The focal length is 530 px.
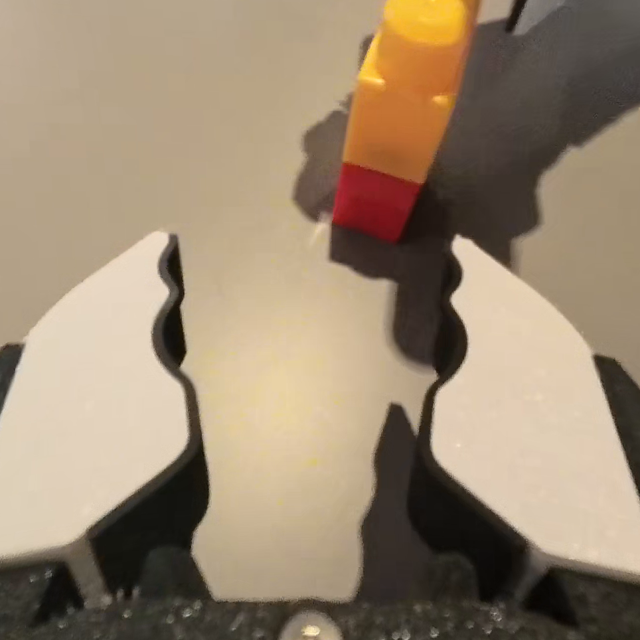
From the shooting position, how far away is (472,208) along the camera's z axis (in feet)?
0.790

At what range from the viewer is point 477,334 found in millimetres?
95

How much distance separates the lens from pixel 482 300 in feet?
0.337

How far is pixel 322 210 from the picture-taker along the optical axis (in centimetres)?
23.2

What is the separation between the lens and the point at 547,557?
0.209 feet

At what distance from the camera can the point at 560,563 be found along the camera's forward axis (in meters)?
0.063

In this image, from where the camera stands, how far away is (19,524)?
0.065 meters
